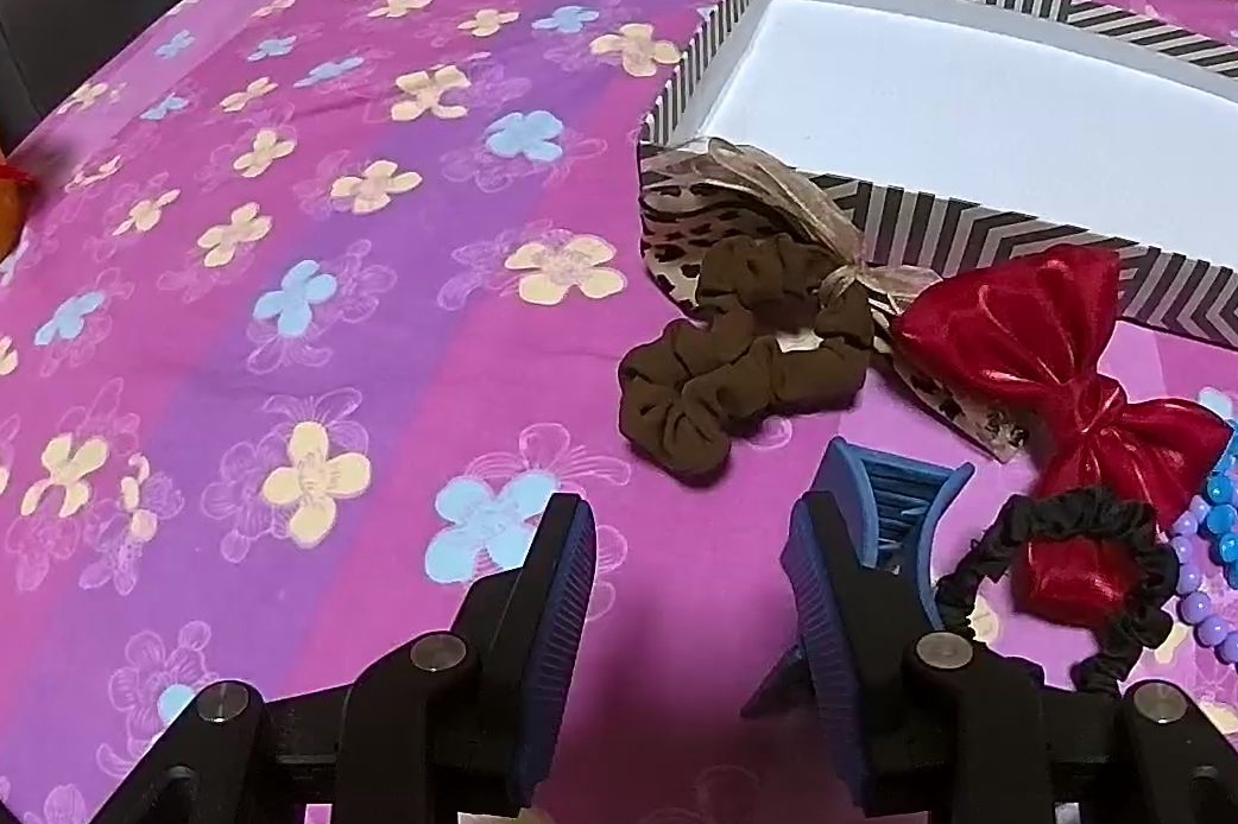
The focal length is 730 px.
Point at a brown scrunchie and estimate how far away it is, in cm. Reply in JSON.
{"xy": [696, 388], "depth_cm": 19.6}
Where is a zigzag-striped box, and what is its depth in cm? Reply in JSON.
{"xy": [1199, 297], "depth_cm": 21.4}
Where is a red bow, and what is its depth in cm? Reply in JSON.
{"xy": [1021, 335], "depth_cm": 18.8}
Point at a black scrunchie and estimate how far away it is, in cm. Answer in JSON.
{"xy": [1080, 512], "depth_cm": 15.5}
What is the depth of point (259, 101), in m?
0.365
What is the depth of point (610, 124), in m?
0.325
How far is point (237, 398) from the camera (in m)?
0.226
